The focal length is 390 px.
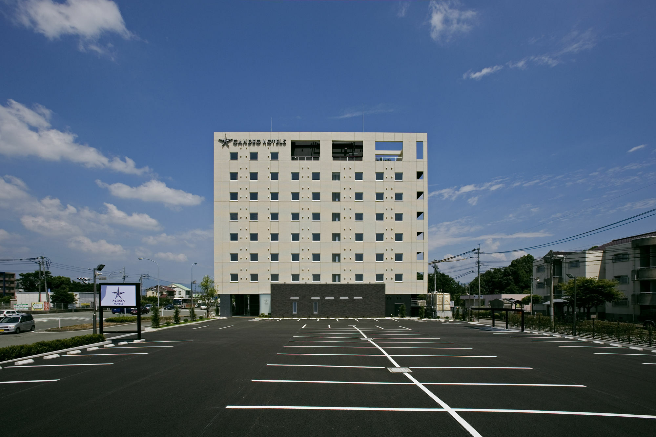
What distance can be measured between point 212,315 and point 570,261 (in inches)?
2244

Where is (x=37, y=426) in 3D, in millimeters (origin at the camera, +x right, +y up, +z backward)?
(-6306, -4510, -8477)

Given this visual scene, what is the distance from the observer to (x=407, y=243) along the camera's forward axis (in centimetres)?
5547

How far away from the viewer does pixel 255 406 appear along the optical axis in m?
9.95

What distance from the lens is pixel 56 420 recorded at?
8.94 metres

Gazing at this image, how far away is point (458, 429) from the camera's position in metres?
8.33

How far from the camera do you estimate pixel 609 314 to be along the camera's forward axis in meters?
55.0

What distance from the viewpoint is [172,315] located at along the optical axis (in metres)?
69.1

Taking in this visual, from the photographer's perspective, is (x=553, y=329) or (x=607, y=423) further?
(x=553, y=329)

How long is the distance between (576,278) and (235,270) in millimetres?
47161

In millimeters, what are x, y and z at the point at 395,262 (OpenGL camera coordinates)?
(9575, -6259, -55250)

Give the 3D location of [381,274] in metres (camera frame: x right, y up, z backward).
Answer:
(7.60, -7.90, -55.03)

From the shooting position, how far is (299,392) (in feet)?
37.4

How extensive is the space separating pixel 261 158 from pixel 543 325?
4005 cm

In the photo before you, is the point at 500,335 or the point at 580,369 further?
the point at 500,335

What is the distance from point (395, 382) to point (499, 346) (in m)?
13.0

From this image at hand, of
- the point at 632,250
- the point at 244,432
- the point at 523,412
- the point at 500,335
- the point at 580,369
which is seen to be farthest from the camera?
the point at 632,250

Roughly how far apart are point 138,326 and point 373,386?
61.0ft

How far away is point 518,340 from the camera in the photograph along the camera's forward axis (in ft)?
87.7

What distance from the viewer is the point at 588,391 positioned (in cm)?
1195

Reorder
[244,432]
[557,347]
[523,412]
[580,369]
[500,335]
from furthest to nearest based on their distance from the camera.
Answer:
[500,335]
[557,347]
[580,369]
[523,412]
[244,432]

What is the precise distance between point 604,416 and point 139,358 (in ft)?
56.9

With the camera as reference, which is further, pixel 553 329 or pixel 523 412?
pixel 553 329
